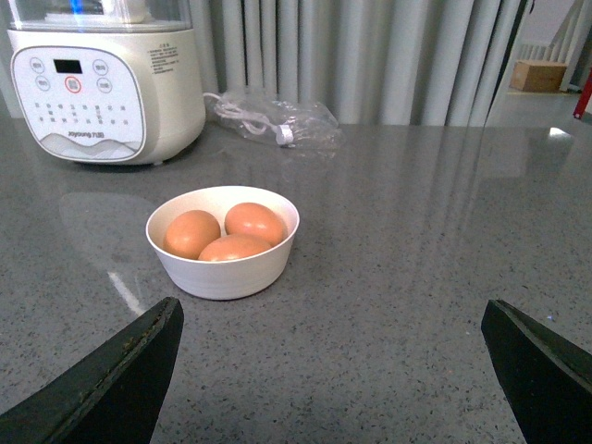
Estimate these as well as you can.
Is the egg @ (247, 217) less than 300 mm from where the fingers end? Yes or no? yes
Right or left: which way to slide the gripper toward the bowl @ (228, 279)? left
How far in front of the tool tip does the bowl @ (228, 279) sit along the gripper's axis, ignoring sideways offset (mm)? 126 mm
